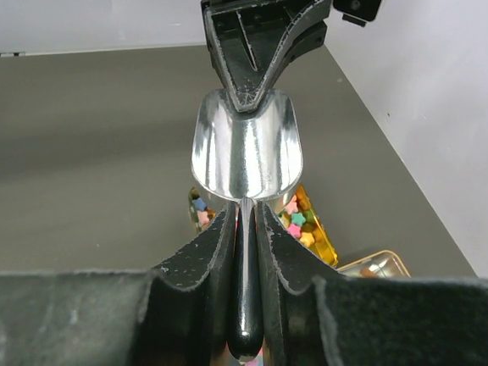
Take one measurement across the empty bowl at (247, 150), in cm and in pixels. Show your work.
True size ≈ 6.3 cm
Edges: (192, 145), (301, 145)
Size in the image = 301 − 192 = 109 px
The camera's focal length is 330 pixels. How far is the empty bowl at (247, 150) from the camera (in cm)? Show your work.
Distance from the camera = focal length × true size ÷ size in the image = 330 × 6.3 ÷ 109 = 19.1 cm
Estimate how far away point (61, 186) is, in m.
0.490
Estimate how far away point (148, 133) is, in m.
0.574
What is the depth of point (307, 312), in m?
0.042
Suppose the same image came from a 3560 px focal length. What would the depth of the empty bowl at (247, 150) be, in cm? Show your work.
Distance from the camera = focal length × true size ÷ size in the image = 3560 × 6.3 ÷ 109 = 205.8 cm
